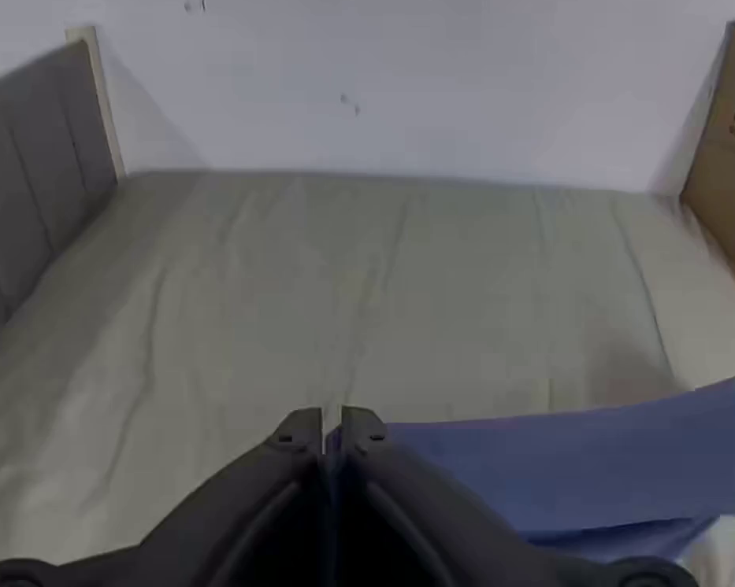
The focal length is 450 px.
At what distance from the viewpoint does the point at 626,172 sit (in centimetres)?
100.2

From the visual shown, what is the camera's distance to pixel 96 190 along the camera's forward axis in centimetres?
85.3

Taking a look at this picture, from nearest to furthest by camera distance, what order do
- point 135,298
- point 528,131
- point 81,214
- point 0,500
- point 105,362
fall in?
point 0,500, point 105,362, point 135,298, point 81,214, point 528,131

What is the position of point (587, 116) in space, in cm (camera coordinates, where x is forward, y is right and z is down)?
(90.8, 51.9, -39.1)

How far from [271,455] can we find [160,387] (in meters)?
0.538

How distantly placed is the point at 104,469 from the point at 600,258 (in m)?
0.889

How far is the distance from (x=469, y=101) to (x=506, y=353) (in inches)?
22.27

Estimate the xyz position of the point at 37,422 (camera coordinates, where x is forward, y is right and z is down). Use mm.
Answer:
(484, -436, 193)

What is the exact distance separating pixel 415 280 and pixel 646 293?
44.0 cm

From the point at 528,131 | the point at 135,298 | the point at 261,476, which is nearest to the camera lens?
the point at 261,476

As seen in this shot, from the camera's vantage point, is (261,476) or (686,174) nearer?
(261,476)

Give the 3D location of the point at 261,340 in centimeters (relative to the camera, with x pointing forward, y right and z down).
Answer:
(63.2, -15.0, 6.9)

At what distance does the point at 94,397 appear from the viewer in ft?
1.735

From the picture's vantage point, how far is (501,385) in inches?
23.32

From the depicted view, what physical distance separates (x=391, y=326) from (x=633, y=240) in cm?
59.7

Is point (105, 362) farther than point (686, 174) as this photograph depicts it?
No

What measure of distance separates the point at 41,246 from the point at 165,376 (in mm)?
399

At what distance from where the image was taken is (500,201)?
0.947 metres

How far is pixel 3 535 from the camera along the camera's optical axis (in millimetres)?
364

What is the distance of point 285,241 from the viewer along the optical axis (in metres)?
0.805

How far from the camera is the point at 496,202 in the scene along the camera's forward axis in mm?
940

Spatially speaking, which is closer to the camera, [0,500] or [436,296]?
[0,500]

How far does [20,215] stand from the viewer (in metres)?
0.621
